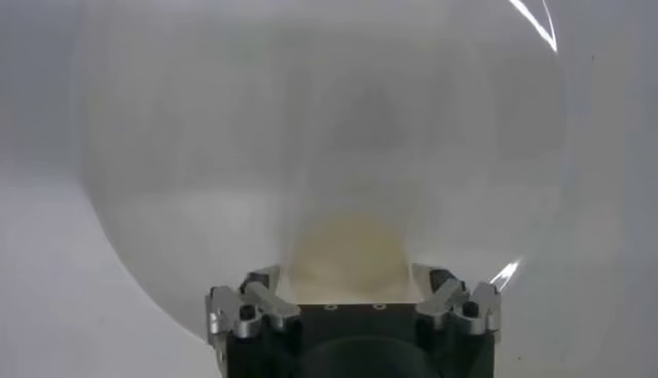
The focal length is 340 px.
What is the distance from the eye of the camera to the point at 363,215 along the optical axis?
0.772ft

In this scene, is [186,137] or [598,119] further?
[598,119]

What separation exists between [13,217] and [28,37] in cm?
10.5

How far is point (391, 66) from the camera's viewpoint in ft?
0.73

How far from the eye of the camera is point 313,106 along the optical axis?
0.714ft

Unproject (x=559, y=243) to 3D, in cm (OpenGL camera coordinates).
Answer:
(17.9, -3.8, -26.3)

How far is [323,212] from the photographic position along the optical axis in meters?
0.23

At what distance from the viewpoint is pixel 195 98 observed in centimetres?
20.5

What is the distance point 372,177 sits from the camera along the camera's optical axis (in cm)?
23.0

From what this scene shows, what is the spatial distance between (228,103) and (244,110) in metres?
0.01

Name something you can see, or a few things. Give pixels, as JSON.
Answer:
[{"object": "baozi", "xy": [349, 252]}]

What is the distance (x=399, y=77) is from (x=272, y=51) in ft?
0.27

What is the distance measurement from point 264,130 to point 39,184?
0.14 m

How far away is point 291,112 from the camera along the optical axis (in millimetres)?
216

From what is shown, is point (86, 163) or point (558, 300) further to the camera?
point (558, 300)

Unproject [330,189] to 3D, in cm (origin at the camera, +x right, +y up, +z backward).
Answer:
(-0.1, 0.4, -22.6)

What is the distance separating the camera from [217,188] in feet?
0.70

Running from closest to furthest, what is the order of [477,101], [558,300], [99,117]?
[99,117]
[477,101]
[558,300]
